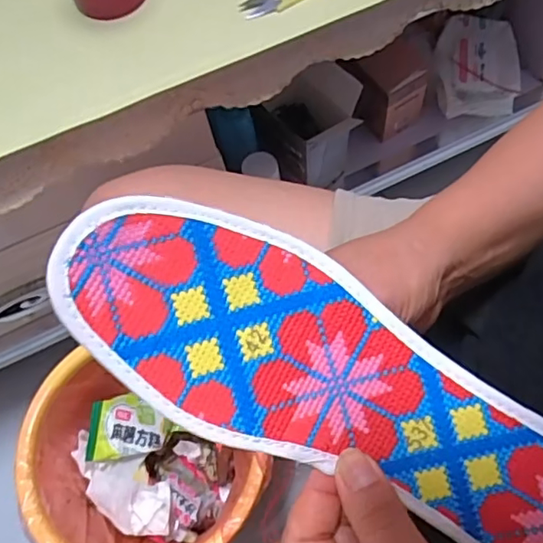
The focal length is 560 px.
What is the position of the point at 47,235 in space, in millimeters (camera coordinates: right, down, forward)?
(-246, -40, 625)

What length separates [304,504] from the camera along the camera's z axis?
0.23 metres

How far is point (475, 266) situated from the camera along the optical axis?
0.31 m

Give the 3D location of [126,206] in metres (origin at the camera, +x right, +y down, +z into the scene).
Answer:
(-0.055, -0.025, 0.213)

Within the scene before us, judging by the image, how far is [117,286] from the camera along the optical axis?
21.5 cm

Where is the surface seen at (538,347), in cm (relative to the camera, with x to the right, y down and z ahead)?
(14.3, 4.0, 29.3)

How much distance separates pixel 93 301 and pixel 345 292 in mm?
100

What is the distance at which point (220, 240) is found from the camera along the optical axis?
226mm

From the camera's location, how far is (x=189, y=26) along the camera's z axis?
1.579 ft

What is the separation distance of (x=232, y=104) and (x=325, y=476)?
0.38 m

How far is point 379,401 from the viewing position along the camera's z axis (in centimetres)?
23.4

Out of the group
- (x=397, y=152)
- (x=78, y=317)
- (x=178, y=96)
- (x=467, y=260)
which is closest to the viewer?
(x=78, y=317)

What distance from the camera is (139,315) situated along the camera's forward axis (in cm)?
21.7

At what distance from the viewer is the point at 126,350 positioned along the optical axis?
216 millimetres

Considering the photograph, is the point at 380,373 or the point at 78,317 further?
the point at 380,373

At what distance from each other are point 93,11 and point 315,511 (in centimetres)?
45.7

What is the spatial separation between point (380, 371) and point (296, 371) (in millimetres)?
36

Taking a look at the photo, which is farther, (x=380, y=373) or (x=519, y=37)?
(x=519, y=37)

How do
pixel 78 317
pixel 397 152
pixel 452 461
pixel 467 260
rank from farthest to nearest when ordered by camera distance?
pixel 397 152 → pixel 467 260 → pixel 452 461 → pixel 78 317

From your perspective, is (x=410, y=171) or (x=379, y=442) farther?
(x=410, y=171)

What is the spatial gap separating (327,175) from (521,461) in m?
0.63

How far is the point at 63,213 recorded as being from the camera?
0.60m

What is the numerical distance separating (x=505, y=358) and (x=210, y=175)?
0.29 metres
